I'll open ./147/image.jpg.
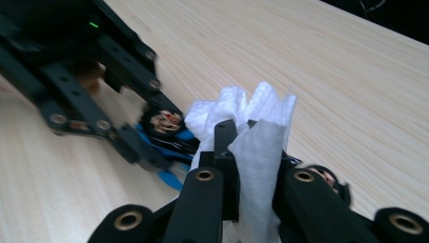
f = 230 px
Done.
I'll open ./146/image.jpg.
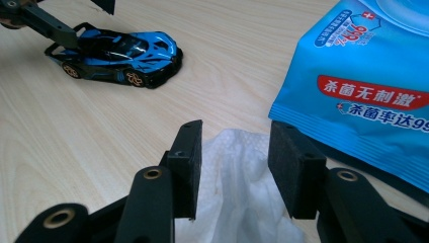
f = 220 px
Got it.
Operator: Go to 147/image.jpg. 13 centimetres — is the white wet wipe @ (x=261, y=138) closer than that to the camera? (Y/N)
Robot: Y.
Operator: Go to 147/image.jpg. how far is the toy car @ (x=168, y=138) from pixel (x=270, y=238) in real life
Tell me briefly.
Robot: Around 8.6 centimetres, point to point.
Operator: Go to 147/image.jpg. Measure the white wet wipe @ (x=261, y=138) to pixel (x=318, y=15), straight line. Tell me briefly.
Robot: About 39.9 centimetres.
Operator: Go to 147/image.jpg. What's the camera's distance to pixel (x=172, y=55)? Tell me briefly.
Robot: Estimated at 29.6 centimetres.
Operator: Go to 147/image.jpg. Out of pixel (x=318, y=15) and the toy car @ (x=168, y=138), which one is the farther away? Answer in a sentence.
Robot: Pixel (x=318, y=15) is the more distant one.
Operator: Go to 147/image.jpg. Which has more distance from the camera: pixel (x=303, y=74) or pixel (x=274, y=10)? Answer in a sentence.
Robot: Pixel (x=274, y=10) is further away.
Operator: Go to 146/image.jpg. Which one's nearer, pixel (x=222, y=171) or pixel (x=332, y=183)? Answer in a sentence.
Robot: It's pixel (x=332, y=183).
